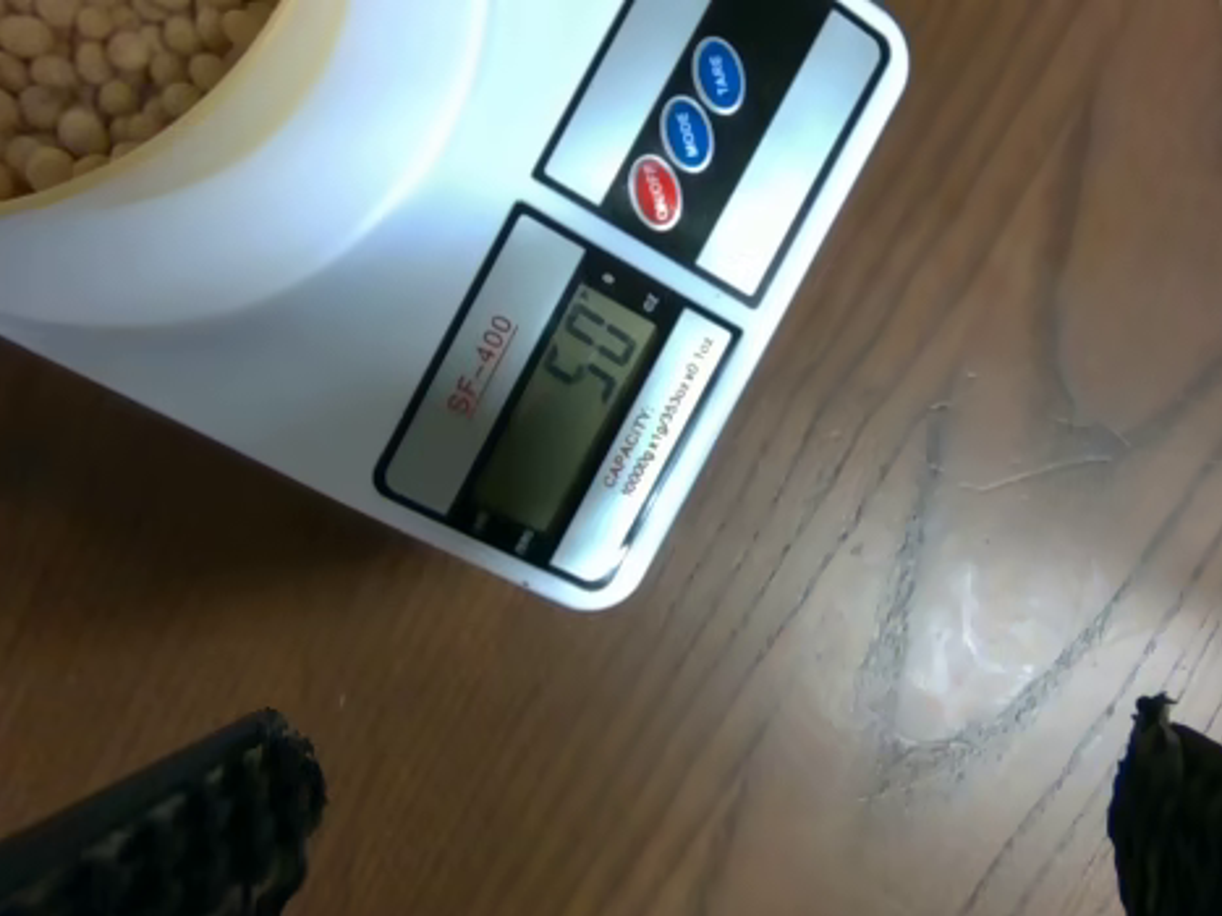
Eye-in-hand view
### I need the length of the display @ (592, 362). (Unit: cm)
5.2 cm

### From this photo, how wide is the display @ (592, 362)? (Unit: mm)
19 mm

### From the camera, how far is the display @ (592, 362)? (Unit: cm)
18.5 cm

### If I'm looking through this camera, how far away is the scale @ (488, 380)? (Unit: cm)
18.0 cm

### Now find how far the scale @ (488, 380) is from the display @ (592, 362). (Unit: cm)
2.2 cm

